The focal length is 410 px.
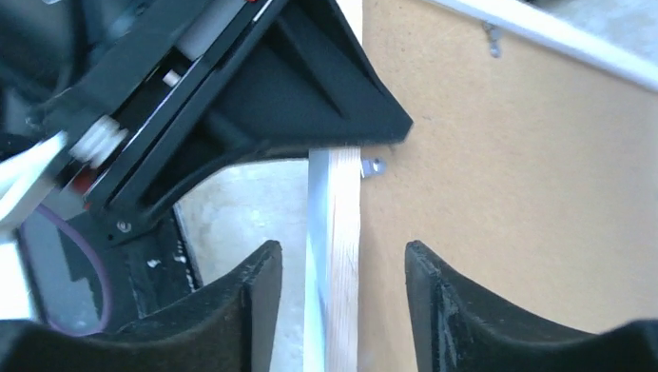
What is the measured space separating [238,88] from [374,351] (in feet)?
0.384

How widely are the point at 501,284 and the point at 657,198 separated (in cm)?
20.6

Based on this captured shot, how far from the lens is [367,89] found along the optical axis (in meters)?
0.173

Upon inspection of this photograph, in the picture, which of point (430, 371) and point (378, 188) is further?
point (378, 188)

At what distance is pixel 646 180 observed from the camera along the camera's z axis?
0.313 metres

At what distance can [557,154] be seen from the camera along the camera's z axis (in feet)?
0.841

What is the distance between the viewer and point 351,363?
159 mm

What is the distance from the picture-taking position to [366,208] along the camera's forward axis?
180 mm

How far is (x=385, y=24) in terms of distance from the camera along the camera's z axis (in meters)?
0.200

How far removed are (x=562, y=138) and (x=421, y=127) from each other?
0.120m

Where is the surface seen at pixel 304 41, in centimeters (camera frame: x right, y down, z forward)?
(-0.9, -5.3, 15.5)

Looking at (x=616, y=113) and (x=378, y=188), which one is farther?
(x=616, y=113)

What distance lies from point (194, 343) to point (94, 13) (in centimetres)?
10.2

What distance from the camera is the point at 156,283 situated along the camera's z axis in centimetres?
42.8

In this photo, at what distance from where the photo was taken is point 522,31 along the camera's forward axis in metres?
0.248

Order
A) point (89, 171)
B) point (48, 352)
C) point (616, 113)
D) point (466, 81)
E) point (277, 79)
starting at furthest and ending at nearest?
point (616, 113) > point (466, 81) > point (277, 79) > point (89, 171) > point (48, 352)

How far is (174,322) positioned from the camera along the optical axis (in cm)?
7.6

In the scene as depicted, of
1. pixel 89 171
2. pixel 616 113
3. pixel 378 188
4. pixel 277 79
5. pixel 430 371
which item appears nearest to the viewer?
pixel 430 371

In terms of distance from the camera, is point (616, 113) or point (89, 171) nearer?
point (89, 171)

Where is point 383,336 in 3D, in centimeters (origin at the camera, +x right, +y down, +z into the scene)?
(2.4, 6.5, 17.4)

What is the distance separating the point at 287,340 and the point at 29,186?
0.323 meters

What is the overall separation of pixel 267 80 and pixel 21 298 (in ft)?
0.321

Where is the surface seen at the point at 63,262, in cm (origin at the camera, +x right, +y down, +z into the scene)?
(-28.6, 8.2, 45.1)
